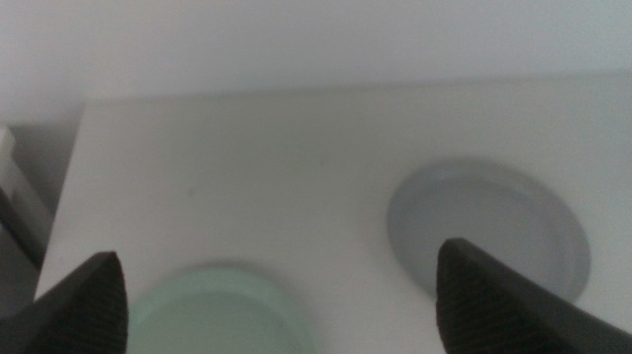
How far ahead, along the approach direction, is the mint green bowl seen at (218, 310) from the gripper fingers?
~277 millimetres

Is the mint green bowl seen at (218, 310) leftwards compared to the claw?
Yes

